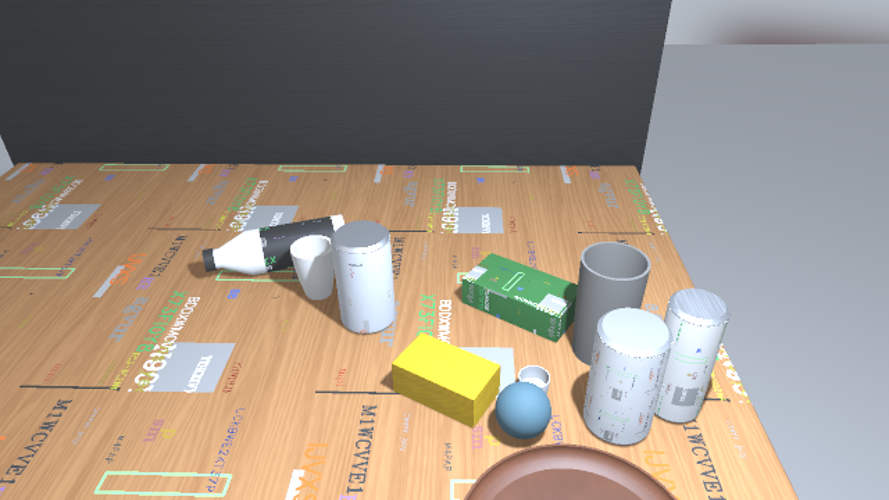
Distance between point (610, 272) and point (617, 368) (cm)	16.6
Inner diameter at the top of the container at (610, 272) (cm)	6.5
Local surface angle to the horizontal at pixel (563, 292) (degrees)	0
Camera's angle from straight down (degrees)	56
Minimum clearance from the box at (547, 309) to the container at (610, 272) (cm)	1.2
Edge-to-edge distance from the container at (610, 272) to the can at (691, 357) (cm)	4.0
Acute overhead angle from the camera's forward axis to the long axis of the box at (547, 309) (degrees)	54
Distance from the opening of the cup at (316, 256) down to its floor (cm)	6.5
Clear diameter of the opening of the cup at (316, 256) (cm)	4.5
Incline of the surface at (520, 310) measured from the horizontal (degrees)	89
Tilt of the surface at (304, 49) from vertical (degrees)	0
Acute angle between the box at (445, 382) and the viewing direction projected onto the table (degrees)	58
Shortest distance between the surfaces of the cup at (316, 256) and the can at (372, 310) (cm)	2.8
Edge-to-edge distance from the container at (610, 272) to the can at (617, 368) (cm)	3.6
